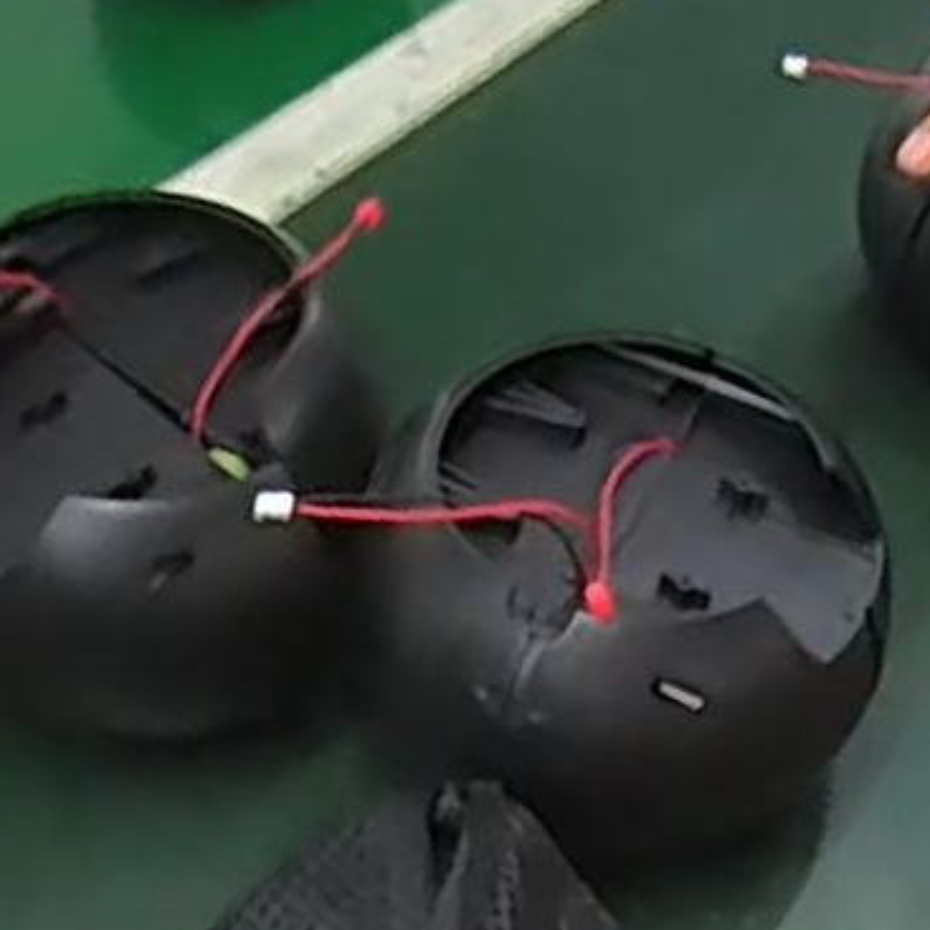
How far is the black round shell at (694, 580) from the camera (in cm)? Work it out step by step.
Edge pixels: (366, 601), (890, 601)
True size ≈ 13.1 cm
Apparent size = 890 − 366 = 524 px
Focal length ≈ 1840 px
Distance = focal length × true size ÷ apparent size = 1840 × 13.1 ÷ 524 = 46.0 cm
